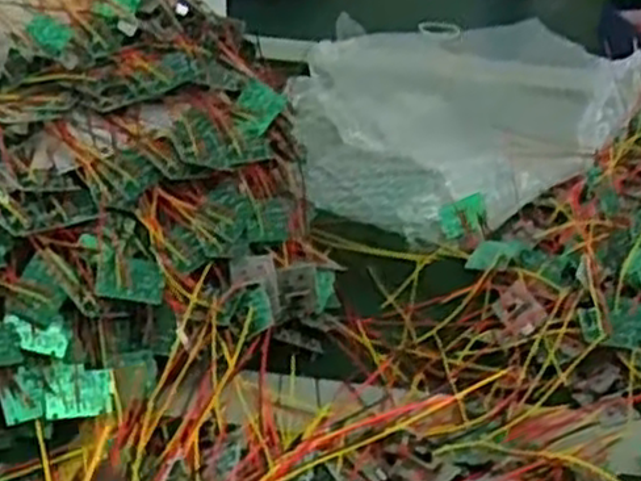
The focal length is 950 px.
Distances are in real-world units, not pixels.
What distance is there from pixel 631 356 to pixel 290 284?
0.714 ft

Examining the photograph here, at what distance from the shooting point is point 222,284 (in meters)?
0.56

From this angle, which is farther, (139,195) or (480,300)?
(480,300)

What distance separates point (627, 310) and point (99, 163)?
335 millimetres

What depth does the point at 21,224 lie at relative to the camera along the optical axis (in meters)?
0.51

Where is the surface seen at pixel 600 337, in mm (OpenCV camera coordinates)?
(170, 59, 567)

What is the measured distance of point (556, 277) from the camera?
0.62m

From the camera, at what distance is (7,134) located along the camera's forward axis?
0.53 m

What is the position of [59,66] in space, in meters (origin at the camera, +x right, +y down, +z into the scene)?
(-0.154, -0.103, 0.573)

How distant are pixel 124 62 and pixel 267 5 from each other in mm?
518

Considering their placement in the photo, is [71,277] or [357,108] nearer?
[71,277]

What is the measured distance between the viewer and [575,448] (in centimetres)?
52.6

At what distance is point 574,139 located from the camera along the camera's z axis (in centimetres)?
79.7

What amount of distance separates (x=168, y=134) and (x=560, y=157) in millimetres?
318

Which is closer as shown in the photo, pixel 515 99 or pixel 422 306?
pixel 422 306

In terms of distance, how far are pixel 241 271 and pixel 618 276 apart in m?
0.25

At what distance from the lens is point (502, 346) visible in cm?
59.5

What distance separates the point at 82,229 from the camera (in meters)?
0.52

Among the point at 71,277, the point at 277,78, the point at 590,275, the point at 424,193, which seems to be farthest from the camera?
the point at 277,78

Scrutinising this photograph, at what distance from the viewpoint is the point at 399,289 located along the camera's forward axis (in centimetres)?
66.3

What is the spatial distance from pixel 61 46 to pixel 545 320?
0.34 m

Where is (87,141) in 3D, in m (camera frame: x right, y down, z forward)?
(-0.136, -0.058, 0.563)

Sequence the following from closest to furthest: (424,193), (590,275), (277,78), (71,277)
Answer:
(71,277) < (590,275) < (424,193) < (277,78)
